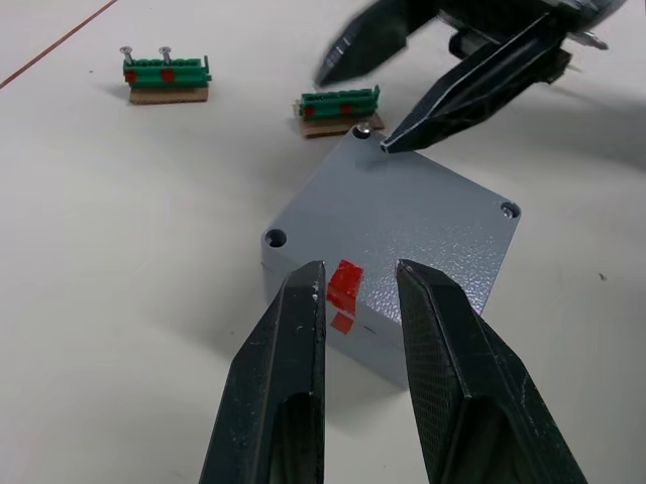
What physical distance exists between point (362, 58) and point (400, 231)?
0.279 feet

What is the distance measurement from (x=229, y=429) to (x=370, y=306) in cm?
7.8

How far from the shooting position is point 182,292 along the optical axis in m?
0.19

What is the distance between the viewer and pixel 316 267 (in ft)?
0.30

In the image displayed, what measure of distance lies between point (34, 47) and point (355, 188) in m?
0.26

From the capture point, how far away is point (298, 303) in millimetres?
75

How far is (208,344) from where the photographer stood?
0.586ft

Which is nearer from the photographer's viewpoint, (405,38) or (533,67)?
(533,67)

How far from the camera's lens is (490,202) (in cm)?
15.6

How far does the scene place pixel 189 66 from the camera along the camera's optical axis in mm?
232

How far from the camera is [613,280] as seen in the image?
0.701 feet

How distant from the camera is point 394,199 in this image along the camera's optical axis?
0.500 ft

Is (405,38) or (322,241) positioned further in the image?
(405,38)

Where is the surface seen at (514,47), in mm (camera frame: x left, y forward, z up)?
(-70, 146, 72)

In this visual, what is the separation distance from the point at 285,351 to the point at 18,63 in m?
0.30

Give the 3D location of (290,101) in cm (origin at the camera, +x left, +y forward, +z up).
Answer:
(2.3, 26.4, 9.3)

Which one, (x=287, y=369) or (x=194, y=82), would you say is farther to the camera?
(x=194, y=82)

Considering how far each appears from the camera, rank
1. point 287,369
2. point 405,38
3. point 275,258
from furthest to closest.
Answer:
point 405,38 → point 275,258 → point 287,369

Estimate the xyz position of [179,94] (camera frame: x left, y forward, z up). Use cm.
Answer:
(8.9, 24.1, 9.0)

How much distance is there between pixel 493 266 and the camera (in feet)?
0.47

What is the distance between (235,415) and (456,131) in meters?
0.14

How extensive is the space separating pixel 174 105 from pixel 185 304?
0.446ft

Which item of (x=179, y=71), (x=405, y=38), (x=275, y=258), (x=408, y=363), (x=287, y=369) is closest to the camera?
(x=287, y=369)
